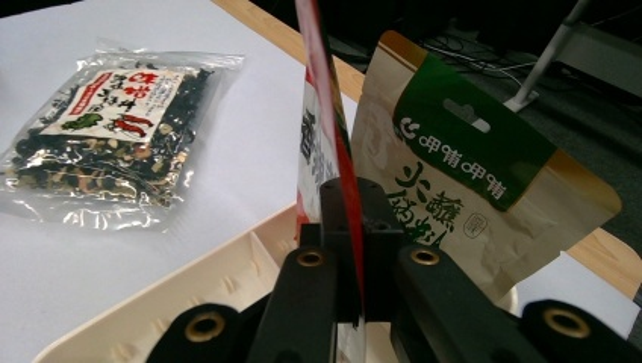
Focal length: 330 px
To get to the spice bag at <495, 200>, what vertical direction in the photo does the green label at <458, 127> need to move in? Answer: Down
In which horizontal direction must the spice bag at <495, 200> be translated to be centred in the frame? Answer: Left
Centring the green label at <458, 127> horizontally in the frame: does it need to travel right or left? Answer: Left
